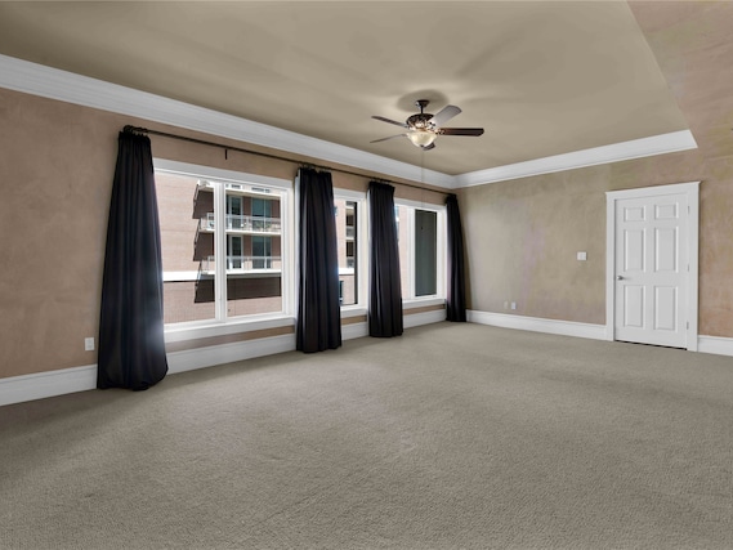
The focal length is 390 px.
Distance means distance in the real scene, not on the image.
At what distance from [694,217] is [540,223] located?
6.74ft

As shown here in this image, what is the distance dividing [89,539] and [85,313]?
256 centimetres

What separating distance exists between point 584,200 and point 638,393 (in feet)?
11.7

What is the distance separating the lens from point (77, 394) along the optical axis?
3.57 meters

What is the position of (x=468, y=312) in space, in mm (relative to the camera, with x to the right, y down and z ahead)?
(2011, 740, 7867)

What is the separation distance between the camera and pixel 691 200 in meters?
5.31

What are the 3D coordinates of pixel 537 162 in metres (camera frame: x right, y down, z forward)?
(2.88, -1.89, 6.70)

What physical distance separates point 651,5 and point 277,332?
4661 millimetres

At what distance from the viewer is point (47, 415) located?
10.2ft

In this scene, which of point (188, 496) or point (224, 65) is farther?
point (224, 65)

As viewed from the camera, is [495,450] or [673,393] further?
[673,393]

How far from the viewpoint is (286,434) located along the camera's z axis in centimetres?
278

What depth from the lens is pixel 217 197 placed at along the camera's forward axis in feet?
15.3

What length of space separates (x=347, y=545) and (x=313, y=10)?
10.2ft

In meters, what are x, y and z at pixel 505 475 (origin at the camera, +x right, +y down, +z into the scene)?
(0.79, 1.15, 2.27)

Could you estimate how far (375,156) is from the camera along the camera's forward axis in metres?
6.34

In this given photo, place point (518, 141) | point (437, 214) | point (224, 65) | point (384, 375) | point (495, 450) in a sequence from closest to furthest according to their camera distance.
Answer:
point (495, 450) < point (224, 65) < point (384, 375) < point (518, 141) < point (437, 214)

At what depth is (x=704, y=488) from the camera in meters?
2.16

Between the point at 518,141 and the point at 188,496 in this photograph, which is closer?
the point at 188,496

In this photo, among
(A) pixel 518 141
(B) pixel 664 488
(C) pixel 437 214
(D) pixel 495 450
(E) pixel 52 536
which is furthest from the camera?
(C) pixel 437 214

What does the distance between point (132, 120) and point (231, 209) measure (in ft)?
4.70

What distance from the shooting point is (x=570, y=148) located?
6039mm

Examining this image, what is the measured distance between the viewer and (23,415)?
10.2 ft
